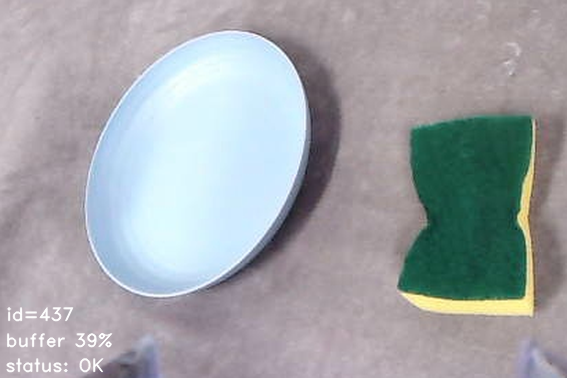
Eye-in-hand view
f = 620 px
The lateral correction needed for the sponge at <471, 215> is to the right.
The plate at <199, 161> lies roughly 36.0 centimeters from the fingertips.
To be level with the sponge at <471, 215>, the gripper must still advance 18.7 centimeters.
